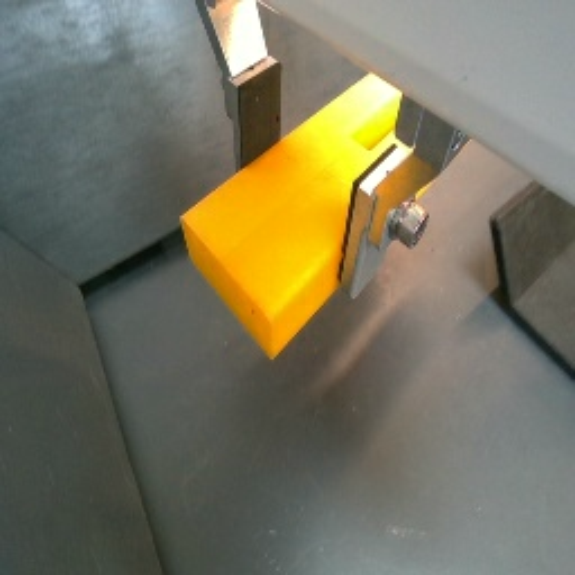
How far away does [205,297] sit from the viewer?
0.211 meters

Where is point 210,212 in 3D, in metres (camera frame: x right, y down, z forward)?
(-0.026, -0.022, 0.131)

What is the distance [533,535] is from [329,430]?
92mm

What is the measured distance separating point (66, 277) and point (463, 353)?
0.225m

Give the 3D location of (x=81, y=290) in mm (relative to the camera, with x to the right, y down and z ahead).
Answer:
(-122, 0, 214)

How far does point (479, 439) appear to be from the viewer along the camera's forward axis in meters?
0.170

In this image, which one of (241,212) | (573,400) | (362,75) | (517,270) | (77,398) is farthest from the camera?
(362,75)

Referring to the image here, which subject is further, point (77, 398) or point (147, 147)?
point (147, 147)

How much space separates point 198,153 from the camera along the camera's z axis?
9.05 inches

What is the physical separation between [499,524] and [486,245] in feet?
0.438

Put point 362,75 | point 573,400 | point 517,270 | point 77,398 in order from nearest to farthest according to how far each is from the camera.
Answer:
point 77,398 → point 573,400 → point 517,270 → point 362,75

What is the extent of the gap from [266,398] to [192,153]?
12.9 centimetres

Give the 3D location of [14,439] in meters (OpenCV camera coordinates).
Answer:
(-0.097, 0.041, 0.126)

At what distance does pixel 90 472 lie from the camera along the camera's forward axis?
0.140 metres

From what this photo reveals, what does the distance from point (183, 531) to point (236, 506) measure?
2.4 cm

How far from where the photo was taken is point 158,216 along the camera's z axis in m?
0.220

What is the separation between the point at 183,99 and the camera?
0.741ft

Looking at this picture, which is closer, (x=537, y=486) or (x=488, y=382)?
(x=537, y=486)

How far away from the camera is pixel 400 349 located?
0.194 meters

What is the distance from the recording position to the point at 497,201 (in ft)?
0.829

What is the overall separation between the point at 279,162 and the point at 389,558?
131mm

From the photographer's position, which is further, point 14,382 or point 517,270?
point 517,270

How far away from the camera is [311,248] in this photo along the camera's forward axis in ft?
0.398
